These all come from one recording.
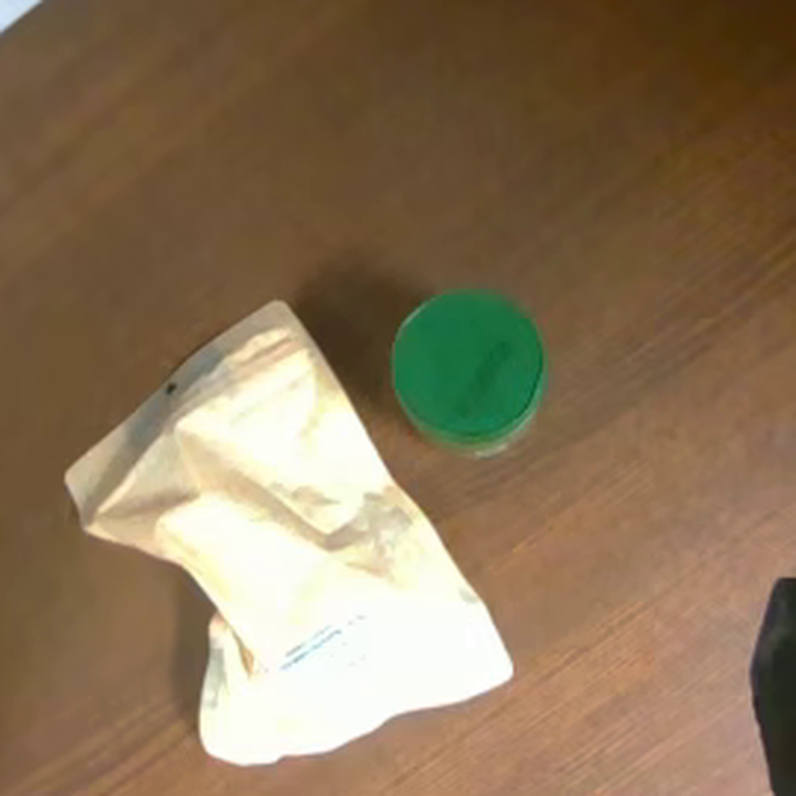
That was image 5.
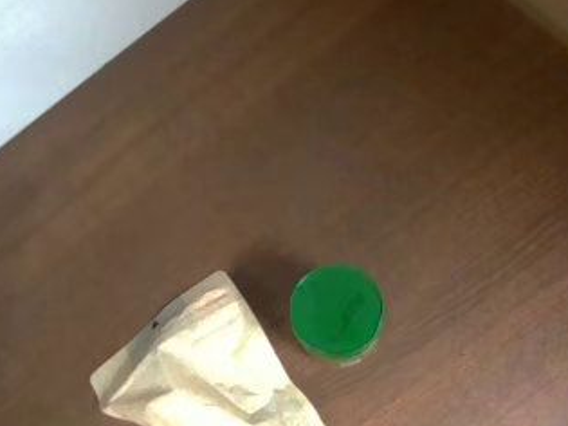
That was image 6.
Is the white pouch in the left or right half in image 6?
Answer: Left
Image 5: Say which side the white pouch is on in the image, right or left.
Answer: Left
